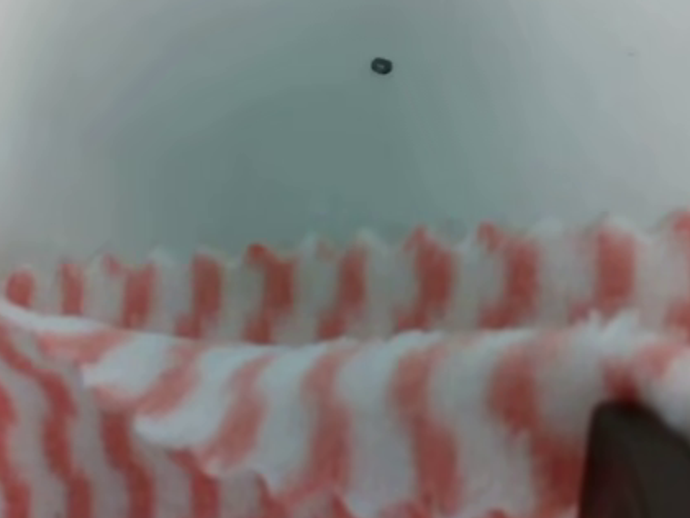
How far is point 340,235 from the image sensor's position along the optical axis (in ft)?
0.565

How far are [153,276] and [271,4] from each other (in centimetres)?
5.4

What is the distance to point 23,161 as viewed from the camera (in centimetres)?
19.7

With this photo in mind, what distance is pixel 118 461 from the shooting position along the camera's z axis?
0.172 meters

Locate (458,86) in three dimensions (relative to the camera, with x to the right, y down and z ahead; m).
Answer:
(0.019, -0.029, 0.172)

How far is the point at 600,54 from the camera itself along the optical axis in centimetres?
16.6

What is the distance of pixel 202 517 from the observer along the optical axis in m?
0.168

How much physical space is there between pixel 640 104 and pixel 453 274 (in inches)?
1.60

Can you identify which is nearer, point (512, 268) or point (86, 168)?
point (512, 268)

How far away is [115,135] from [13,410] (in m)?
0.055

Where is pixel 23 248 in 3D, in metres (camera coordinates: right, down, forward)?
(-0.063, -0.002, 0.194)

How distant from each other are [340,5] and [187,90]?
3.3 centimetres

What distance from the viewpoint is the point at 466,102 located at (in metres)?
0.171

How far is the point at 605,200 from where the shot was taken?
16.1cm

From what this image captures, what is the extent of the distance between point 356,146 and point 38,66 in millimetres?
69

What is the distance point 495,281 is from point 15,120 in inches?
4.09

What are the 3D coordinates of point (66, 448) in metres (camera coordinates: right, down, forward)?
(-0.050, 0.034, 0.175)

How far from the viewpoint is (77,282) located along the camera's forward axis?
0.599 ft

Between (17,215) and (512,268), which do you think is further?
(17,215)

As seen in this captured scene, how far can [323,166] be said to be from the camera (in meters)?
0.178
